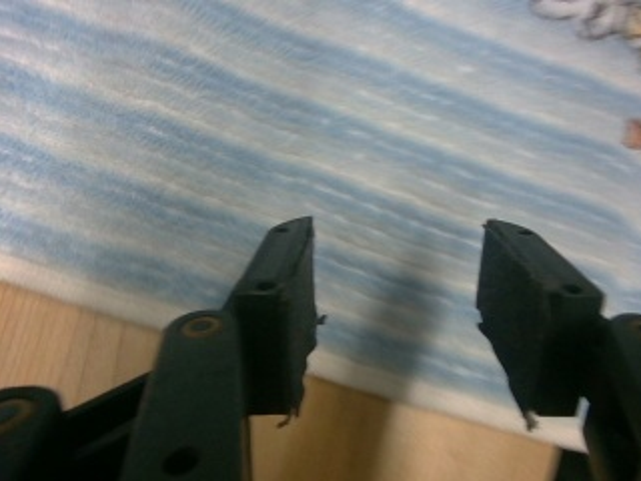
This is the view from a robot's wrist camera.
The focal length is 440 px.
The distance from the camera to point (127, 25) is 5.6 inches.
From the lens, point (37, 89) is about 5.6 inches away.
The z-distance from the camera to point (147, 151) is 5.6 inches.
